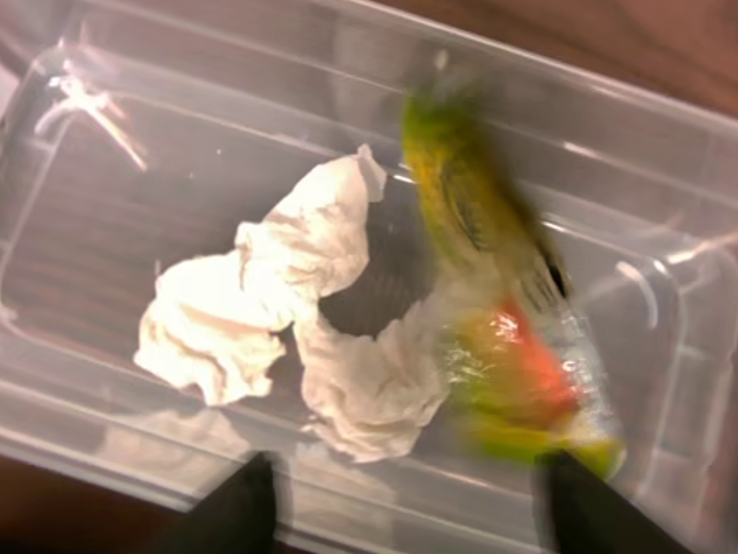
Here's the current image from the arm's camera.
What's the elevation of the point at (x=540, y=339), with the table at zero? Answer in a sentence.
Its height is 1.8 in.
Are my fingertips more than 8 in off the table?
No.
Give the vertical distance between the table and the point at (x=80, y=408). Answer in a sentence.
It's 0.0 in up.
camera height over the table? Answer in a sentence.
It's 9.2 in up.
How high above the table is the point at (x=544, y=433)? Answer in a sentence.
It's 1.3 in up.
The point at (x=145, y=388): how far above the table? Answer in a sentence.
Its height is 0.0 in.
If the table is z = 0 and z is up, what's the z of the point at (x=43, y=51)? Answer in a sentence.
Its height is 1.0 in.
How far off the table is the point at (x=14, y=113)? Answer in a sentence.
It's 0.7 in up.
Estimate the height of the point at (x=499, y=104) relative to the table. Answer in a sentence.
Its height is 2.9 in.
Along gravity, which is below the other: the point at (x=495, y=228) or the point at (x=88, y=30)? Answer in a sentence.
The point at (x=88, y=30) is lower.
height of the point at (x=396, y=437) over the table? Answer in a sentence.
It's 1.2 in up.
